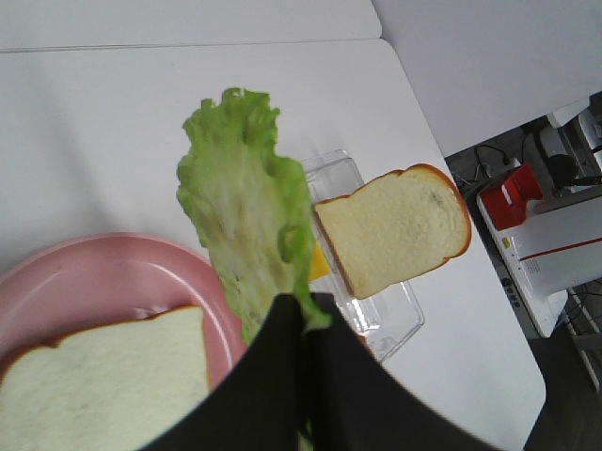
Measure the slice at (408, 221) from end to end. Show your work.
Physical span ≈ 13.4 cm
Edge pixels: (335, 254), (461, 199)
Apparent span = sqrt((461 - 335)^2 + (254 - 199)^2) = 137 px
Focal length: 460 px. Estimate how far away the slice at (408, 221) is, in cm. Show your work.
Distance from the camera = focal length * physical span / apparent span = 460 * 13.4 / 137 = 45.0 cm
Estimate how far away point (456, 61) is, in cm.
66.8
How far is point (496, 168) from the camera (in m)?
2.675
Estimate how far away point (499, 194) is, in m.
1.837
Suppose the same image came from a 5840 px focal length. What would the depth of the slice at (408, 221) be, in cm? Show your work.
Distance from the camera = focal length * physical span / apparent span = 5840 * 13.4 / 137 = 571.2 cm
